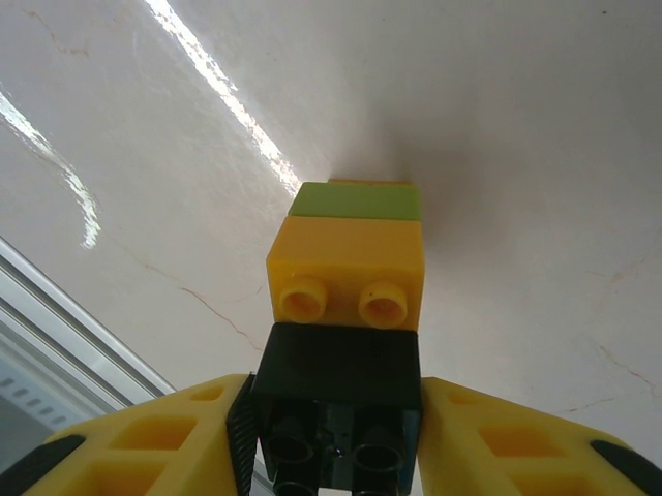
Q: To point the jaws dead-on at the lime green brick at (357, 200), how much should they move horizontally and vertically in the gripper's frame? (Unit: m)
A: 0.006m to the right / 0.034m up
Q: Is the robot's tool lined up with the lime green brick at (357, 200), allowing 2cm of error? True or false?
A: false
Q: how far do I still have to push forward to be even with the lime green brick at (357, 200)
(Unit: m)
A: 0.035m
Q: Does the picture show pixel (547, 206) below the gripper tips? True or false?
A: false
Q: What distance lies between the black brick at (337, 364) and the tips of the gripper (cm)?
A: 1.6cm
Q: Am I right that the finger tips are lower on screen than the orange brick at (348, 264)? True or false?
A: true
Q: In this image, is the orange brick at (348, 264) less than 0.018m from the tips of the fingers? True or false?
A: false
